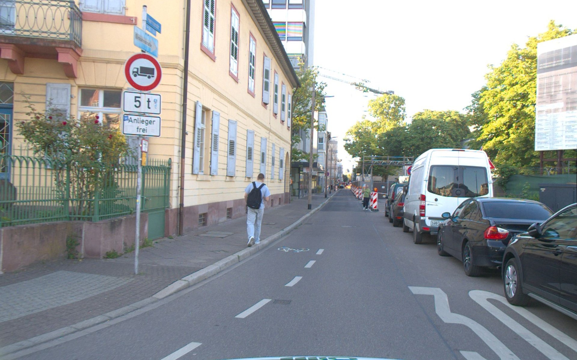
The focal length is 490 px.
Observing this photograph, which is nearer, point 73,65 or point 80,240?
point 80,240

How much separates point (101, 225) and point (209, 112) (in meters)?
7.58

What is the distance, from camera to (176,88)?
12.7 metres

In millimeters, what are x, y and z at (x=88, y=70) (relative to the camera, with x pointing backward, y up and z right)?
(-12269, 2570, -5179)

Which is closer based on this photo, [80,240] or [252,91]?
[80,240]

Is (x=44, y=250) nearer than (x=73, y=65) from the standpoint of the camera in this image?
Yes

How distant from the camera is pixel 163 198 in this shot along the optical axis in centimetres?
1229

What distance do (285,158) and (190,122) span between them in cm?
2140

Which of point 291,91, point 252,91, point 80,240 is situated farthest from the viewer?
point 291,91

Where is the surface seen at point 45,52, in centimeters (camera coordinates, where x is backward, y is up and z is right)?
(-1193, 292, -609)

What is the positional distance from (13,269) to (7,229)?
0.57 meters

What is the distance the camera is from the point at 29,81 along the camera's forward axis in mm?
11971

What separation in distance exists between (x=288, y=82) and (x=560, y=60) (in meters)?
17.6

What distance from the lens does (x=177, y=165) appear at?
1290 cm

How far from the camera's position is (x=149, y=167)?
450 inches

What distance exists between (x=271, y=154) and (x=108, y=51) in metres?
16.8

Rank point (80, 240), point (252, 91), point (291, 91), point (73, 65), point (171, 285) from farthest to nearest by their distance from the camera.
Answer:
point (291, 91) → point (252, 91) → point (73, 65) → point (80, 240) → point (171, 285)

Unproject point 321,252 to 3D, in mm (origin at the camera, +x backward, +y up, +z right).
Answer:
(-11133, -1650, 652)

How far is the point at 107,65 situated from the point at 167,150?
251cm

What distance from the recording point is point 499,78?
159 ft

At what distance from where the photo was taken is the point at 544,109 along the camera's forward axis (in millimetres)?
28024

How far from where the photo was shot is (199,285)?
7425 mm

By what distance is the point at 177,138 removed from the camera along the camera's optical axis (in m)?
12.8
